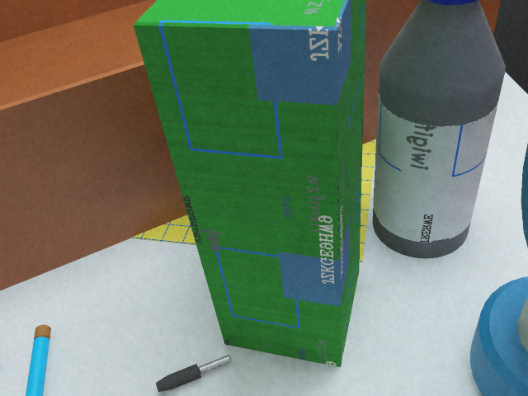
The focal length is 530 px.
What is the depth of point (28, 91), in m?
0.529
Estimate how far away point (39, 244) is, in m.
0.337
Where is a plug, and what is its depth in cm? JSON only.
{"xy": [189, 374], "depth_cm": 27.9}
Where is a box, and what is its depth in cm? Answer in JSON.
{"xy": [267, 159], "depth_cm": 19.3}
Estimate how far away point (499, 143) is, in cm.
40.0
